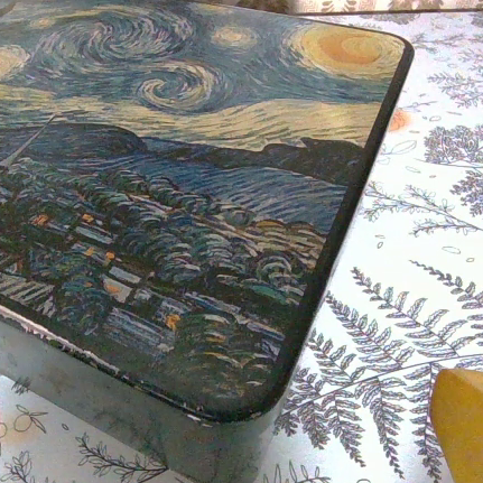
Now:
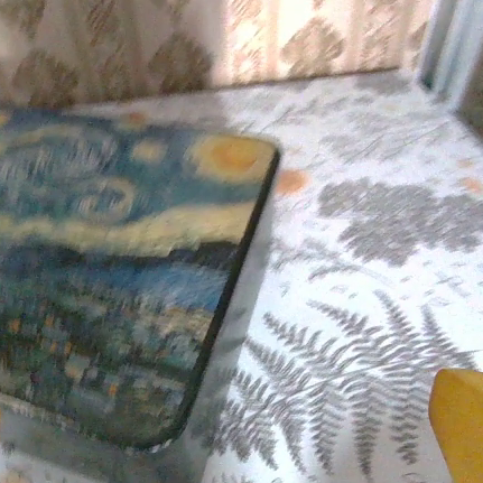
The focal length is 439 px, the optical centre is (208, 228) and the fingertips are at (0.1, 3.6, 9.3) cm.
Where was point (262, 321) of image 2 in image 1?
[351, 275]
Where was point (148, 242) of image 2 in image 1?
[233, 133]
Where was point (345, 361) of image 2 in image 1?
[460, 340]
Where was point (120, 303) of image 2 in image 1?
[189, 207]
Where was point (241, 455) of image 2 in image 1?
[316, 440]
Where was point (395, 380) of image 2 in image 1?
out of view
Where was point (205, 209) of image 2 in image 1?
[312, 103]
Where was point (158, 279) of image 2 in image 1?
[247, 181]
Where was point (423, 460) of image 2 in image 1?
out of view
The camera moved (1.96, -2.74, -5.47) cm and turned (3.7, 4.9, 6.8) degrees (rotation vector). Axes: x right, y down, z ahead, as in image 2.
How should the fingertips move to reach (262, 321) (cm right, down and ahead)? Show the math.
In image 1: (351, 275)
Lens distortion: small
With the camera's turn undone = (351, 275) rotated by (-3.7, -4.9, -6.8) degrees = (318, 288)
Parallax in x = 318 - 262 = 56 px
Pixels from centre = 318 - 208 = 110 px
Depth = (focal length * move right - pixels from centre * move ahead) / parallax = (439 * 1.96 - 110 * (-5.47)) / 56 = (860.44 - (-601.7)) / 56 = 1462.14 / 56 = 26.1 cm
Right of the camera = (x - centre x) * depth / focal length = (262 - 208) * 26.1 / 439 = 3.2 cm
Down from the camera = (y - centre y) * depth / focal length = (321 - 228) * 26.1 / 439 = 5.5 cm
From the fingertips = (right, down, depth) - fingertips = (3.2, 5.5, 26.1) - (0.1, 3.6, 9.3) = (3.1, 1.9, 16.8) cm
Between the fingers? no
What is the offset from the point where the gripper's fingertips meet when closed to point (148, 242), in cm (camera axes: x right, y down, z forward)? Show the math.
In image 1: (233, 133)
Lens distortion: small
With the camera's turn undone = (233, 133) rotated by (-3.7, -4.9, -6.8) degrees = (186, 162)
Parallax in y = 162 - 242 = -80 px
Pixels from centre = 162 - 228 = -66 px
Depth = (focal length * move down - pixels from centre * move ahead) / parallax = (439 * (-2.74) - (-66) * (-5.47)) / (-80) = (-1202.86 - 361.02) / (-80) = -1563.88 / (-80) = 19.5 cm
Right of the camera = (x - centre x) * depth / focal length = (148 - 208) * 19.5 / 439 = -2.7 cm
Down from the camera = (y - centre y) * depth / focal length = (242 - 228) * 19.5 / 439 = 0.6 cm
From the fingertips = (right, down, depth) - fingertips = (-2.7, 0.6, 19.5) - (0.1, 3.6, 9.3) = (-2.8, -3.0, 10.2) cm
Between the fingers? no
